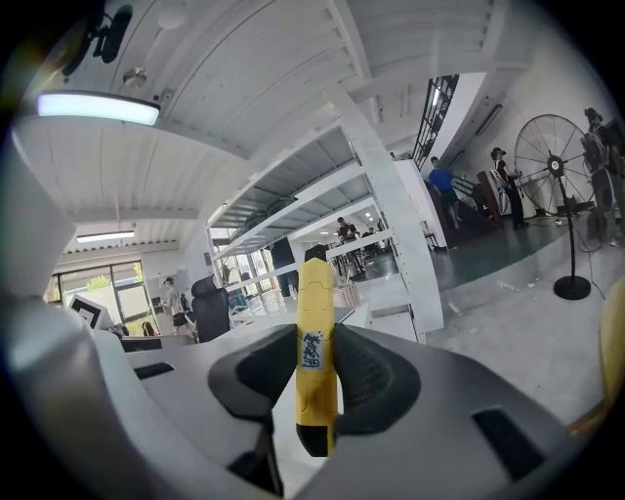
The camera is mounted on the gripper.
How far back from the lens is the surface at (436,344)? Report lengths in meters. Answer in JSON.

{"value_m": 1.00}

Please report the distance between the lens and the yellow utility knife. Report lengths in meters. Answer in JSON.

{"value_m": 0.10}

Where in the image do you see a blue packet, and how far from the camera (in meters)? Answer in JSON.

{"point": null, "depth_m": null}

